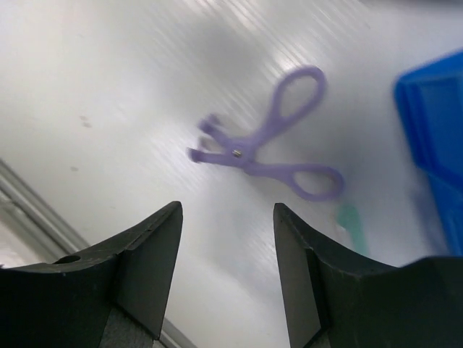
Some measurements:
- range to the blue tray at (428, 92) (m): 0.149
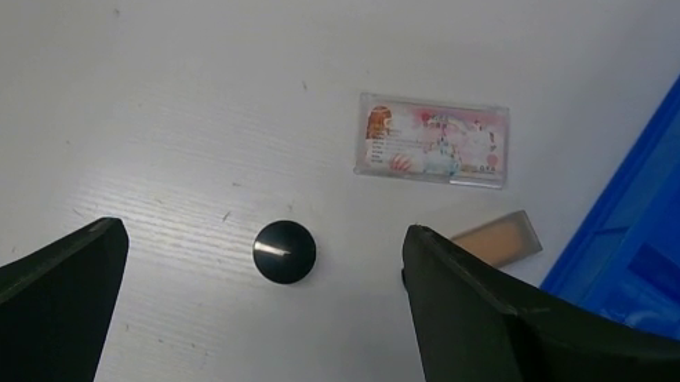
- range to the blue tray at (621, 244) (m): 0.330
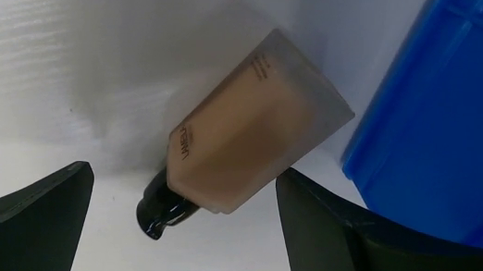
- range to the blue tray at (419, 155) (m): 0.133
